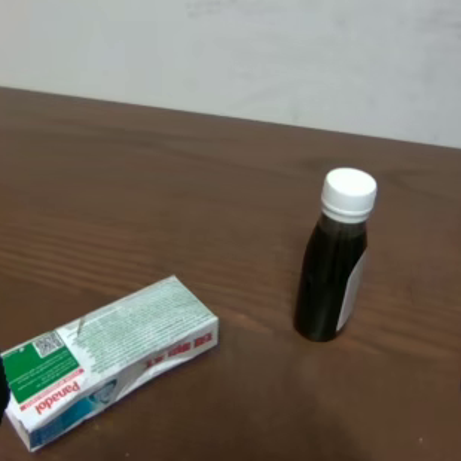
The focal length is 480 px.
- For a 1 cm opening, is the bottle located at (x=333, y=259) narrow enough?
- nope
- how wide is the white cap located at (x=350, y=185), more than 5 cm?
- nope
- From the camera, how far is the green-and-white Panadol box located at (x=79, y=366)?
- 25.5 cm
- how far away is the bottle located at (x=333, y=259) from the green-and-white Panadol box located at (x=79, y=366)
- 15.4 cm
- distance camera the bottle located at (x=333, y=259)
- 28.6 cm
